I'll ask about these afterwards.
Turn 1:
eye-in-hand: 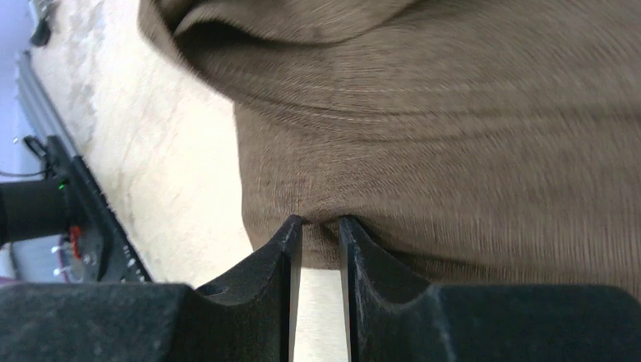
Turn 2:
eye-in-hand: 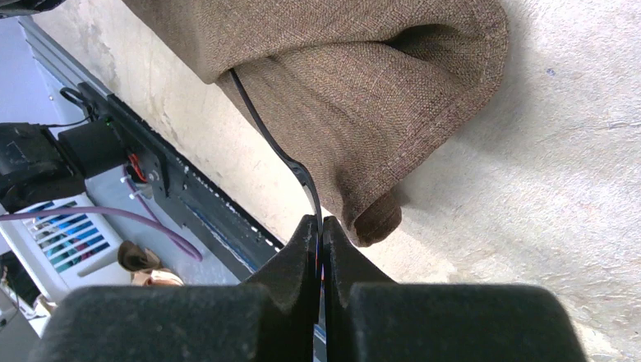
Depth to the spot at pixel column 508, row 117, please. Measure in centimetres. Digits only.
14.5
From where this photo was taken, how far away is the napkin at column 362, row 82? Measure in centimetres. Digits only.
14.6
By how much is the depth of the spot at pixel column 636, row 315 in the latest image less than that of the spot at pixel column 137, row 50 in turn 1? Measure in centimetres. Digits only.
13.1
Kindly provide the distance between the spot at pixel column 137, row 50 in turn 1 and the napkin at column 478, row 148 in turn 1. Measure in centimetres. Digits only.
26.8
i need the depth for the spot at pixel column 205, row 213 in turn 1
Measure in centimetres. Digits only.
23.3
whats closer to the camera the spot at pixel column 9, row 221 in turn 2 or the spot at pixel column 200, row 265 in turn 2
spot at pixel column 200, row 265 in turn 2
